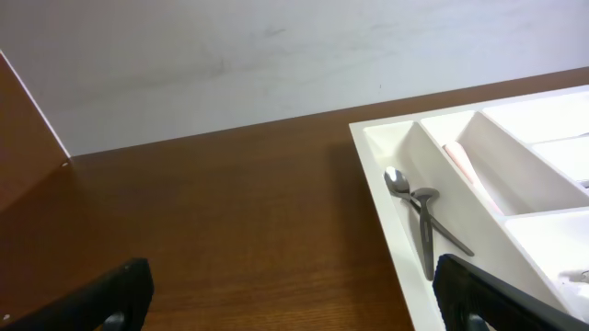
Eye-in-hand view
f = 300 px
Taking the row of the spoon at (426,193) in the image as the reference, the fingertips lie below it.
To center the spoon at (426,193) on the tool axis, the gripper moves 154 millimetres right and 111 millimetres down.
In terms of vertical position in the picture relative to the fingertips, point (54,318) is further down.
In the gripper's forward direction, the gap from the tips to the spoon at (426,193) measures 230 millimetres.
